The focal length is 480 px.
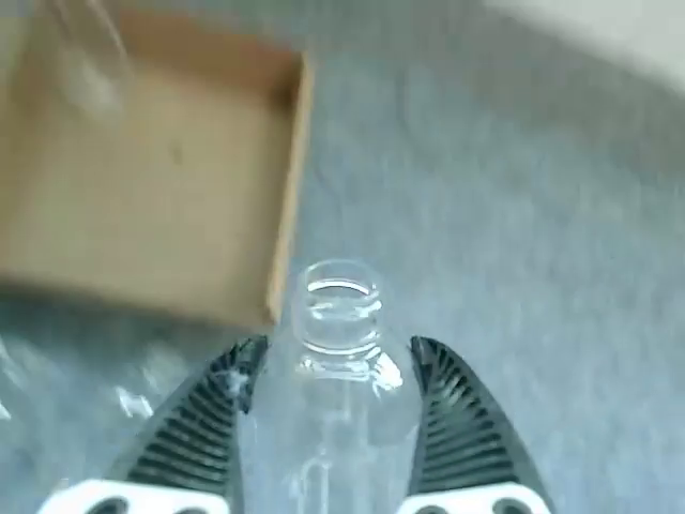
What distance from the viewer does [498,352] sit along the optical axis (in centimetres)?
31.3

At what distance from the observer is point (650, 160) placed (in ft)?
1.35

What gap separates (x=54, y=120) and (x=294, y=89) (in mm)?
141

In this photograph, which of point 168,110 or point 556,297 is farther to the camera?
point 556,297

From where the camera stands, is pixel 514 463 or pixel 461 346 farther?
pixel 461 346

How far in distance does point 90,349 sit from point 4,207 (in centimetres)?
8.4

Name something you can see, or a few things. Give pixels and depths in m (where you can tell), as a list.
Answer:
- cardboard box (291, 182): 0.267 m
- clear open-necked bottle (339, 304)

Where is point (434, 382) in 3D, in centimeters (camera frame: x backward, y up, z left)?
(-10.1, -2.6, -1.7)

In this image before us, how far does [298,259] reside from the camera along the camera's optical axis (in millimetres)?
301

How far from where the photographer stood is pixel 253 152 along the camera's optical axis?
31.5cm

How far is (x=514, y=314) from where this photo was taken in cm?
32.7

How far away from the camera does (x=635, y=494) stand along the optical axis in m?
0.30

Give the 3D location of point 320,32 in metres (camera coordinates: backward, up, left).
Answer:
(-0.362, 0.168, 0.026)

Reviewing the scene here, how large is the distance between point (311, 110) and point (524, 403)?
0.24 meters

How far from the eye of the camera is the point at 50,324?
0.25 m

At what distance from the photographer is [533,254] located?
0.35m

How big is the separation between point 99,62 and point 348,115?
0.527 ft

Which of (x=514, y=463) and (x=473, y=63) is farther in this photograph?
(x=473, y=63)
